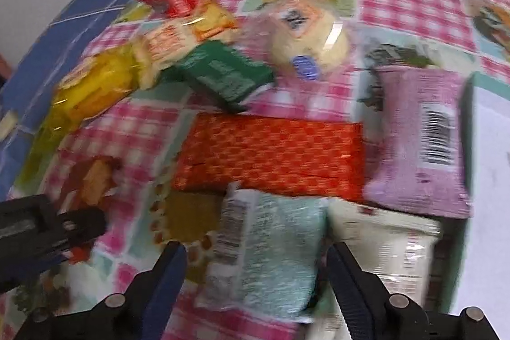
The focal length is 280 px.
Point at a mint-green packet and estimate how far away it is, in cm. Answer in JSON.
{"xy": [267, 257], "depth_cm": 13.0}
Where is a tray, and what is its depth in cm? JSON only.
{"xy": [488, 216], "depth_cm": 12.8}
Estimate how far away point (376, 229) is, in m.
0.121
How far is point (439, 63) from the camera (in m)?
0.184
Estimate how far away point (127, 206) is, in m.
0.183
